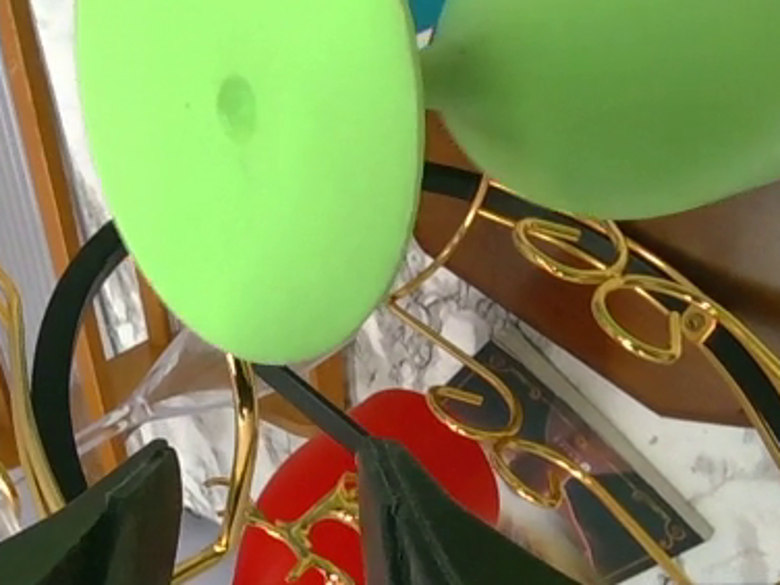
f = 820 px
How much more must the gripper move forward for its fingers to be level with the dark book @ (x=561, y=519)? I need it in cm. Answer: Approximately 13.6 centimeters
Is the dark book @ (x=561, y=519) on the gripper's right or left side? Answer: Right
